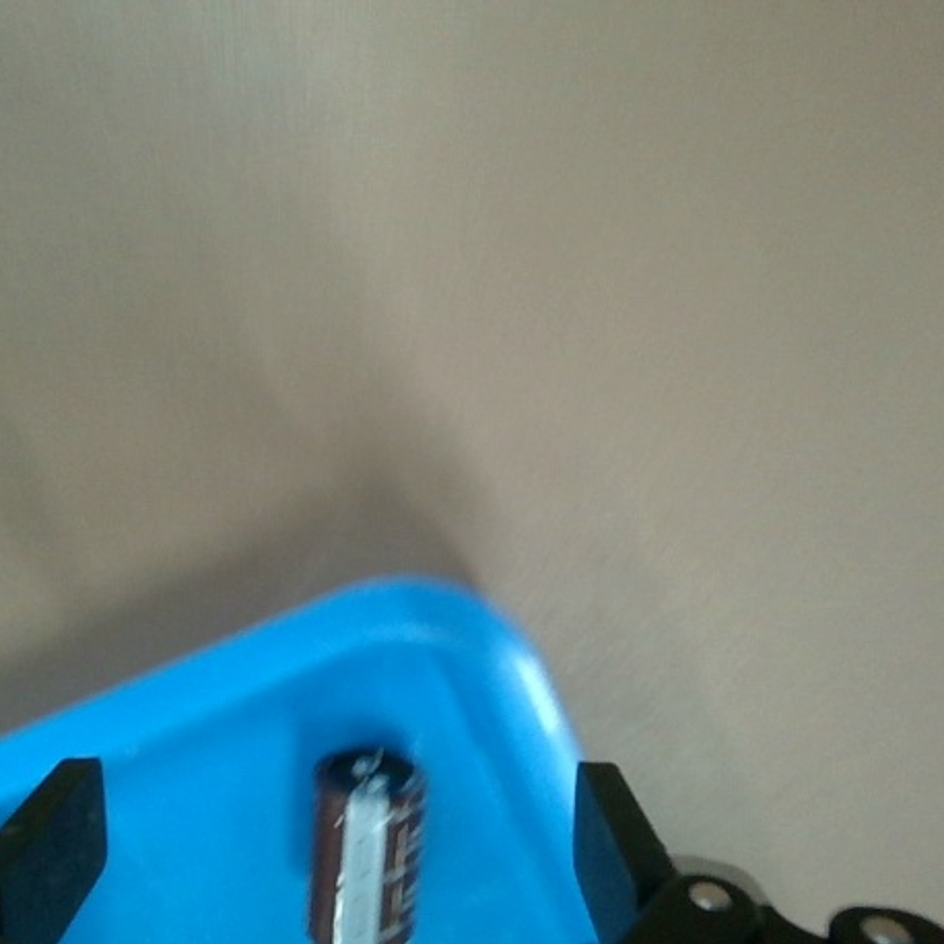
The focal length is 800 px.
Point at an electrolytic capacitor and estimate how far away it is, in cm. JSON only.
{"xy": [367, 788], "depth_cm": 20.8}
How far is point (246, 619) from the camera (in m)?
0.218
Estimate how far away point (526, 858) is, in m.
0.225
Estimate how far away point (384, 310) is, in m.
0.206
